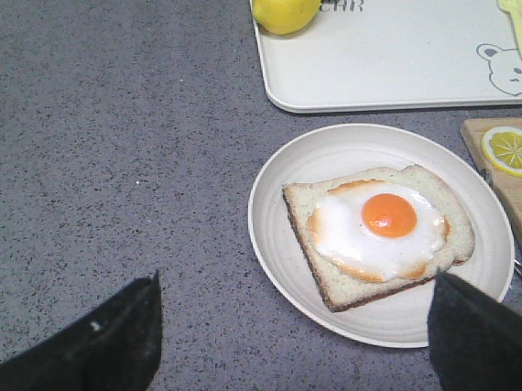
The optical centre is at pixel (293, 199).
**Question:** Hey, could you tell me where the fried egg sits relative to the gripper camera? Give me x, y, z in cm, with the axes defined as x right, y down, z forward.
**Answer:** (6.1, 2.1, 33.2)

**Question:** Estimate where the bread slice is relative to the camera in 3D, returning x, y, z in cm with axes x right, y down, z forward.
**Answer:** (3.4, 6.4, 30.8)

